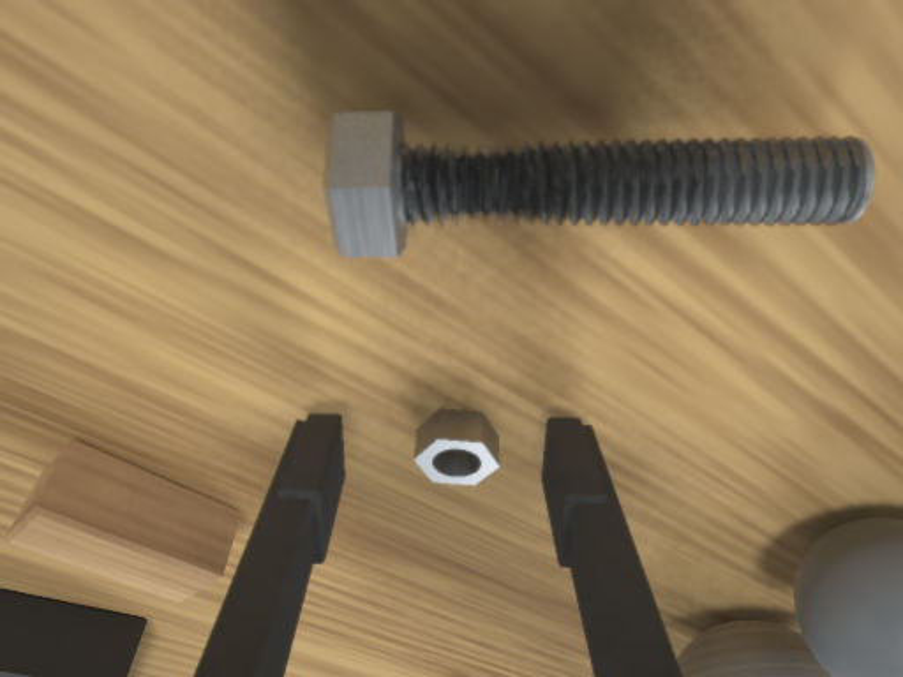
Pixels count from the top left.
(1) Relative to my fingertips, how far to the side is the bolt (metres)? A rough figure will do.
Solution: right by 0.02 metres
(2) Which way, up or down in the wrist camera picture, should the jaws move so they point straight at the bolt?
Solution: up
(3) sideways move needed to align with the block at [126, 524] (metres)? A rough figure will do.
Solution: left by 0.07 metres
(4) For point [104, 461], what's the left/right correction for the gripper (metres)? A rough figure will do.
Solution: left by 0.08 metres
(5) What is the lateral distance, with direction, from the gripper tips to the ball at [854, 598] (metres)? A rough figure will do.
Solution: right by 0.09 metres
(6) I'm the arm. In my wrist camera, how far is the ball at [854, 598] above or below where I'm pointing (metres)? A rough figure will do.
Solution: down by 0.03 metres
